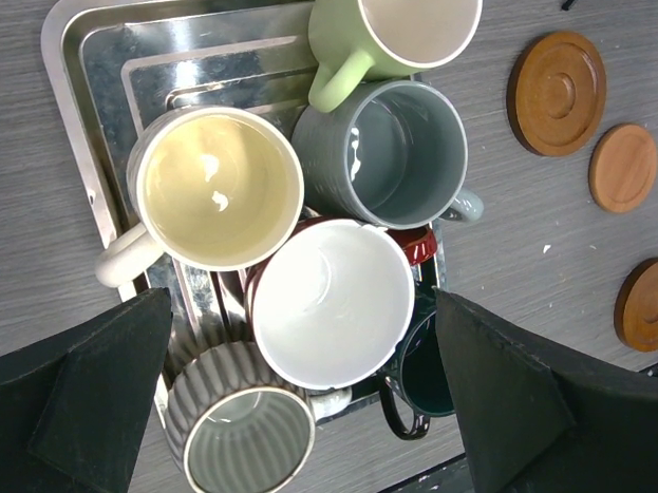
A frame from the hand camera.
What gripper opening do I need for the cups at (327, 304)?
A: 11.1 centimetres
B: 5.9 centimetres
A
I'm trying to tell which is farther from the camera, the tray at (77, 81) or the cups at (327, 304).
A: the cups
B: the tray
A
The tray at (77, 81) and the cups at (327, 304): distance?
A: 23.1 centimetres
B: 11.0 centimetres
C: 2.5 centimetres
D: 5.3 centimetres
A
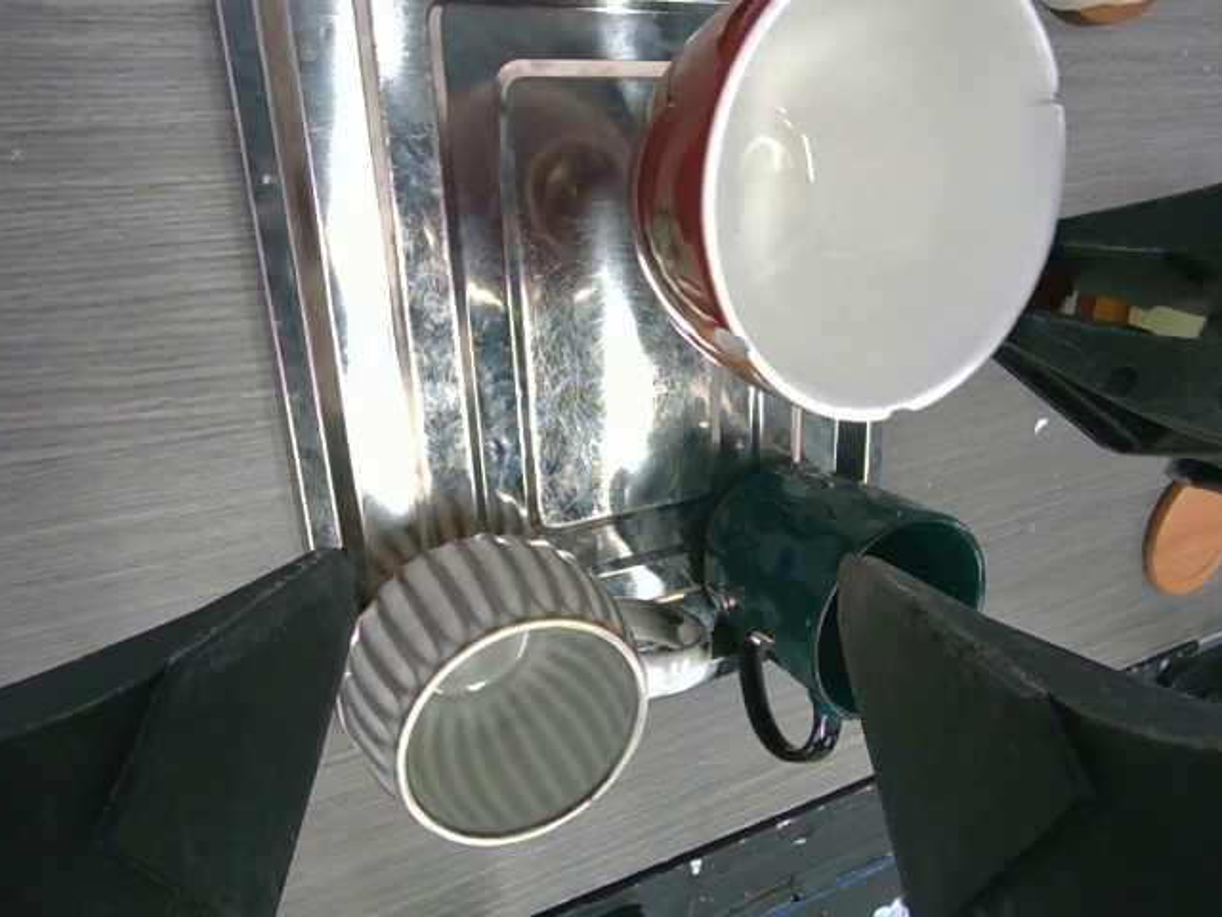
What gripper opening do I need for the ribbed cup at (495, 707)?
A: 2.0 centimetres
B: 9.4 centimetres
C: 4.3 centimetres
B
